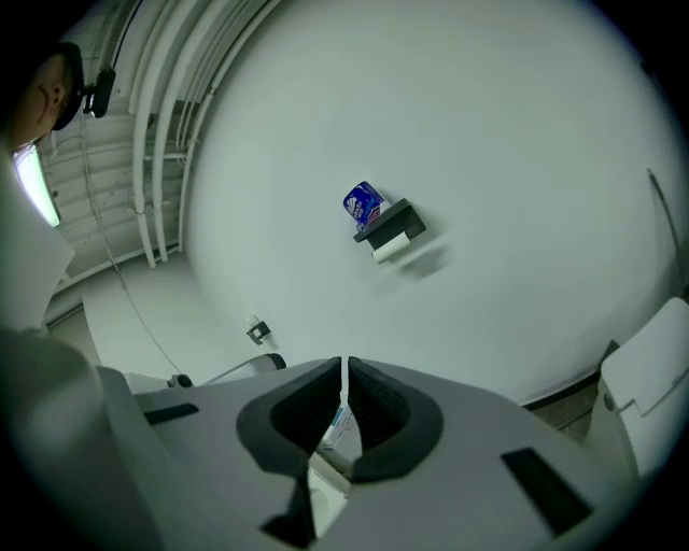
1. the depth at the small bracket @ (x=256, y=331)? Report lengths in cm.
~107.5 cm
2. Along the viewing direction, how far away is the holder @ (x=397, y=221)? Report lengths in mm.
~453 mm
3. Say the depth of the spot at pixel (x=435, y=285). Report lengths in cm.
~46.5 cm
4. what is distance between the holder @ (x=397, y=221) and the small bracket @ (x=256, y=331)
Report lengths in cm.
~115.8 cm
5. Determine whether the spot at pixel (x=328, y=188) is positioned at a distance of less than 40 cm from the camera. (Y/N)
N
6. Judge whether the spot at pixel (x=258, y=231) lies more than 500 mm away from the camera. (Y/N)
Y
